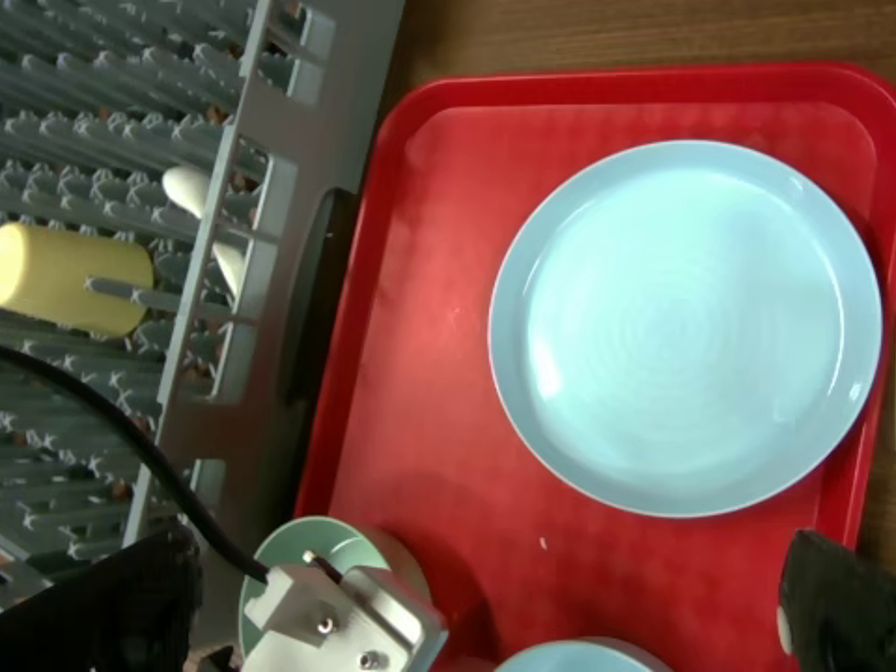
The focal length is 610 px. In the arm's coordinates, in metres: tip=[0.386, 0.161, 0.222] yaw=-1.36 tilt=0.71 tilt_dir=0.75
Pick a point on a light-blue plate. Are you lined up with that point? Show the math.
Light-blue plate: at (686, 318)
Spot straight below the gripper: (677, 476)
Gap right in the picture: about 0.008 m
Gap up in the picture: about 0.078 m
Picture right, in the arm's axes = (cos(yaw), sin(yaw)) = (cos(-1.36), sin(-1.36)) = (0.209, -0.978)
Picture up, in the arm's axes = (-sin(yaw), cos(yaw)) = (0.978, 0.209)
Move = gap right * picture right + gap up * picture up = 0.008 * (0.209, -0.978) + 0.078 * (0.978, 0.209) = (0.078, 0.008) m
Target = tip + move = (0.386, 0.161) + (0.078, 0.008) = (0.464, 0.169) m
Length of the move = sqrt(0.078^2 + 0.008^2) = 0.078 m
Lined up (within 0.02 m)? 0.078 >= 0.02, so no
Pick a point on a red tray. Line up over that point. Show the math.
Red tray: at (553, 568)
Spot straight below the gripper: (677, 476)
Gap right in the picture: about -0.067 m
Gap up in the picture: about -0.050 m
Picture right, in the arm's axes = (cos(yaw), sin(yaw)) = (cos(-1.36), sin(-1.36)) = (0.209, -0.978)
Picture up, in the arm's axes = (-sin(yaw), cos(yaw)) = (0.978, 0.209)
Move = gap right * picture right + gap up * picture up = -0.067 * (0.209, -0.978) + (-0.050) * (0.978, 0.209) = (-0.063, 0.055) m
Target = tip + move = (0.386, 0.161) + (-0.063, 0.055) = (0.323, 0.216) m
Length of the move = sqrt((-0.063)^2 + 0.055^2) = 0.084 m
Lined up to begin with (within 0.02 m)? 0.084 >= 0.02, so no
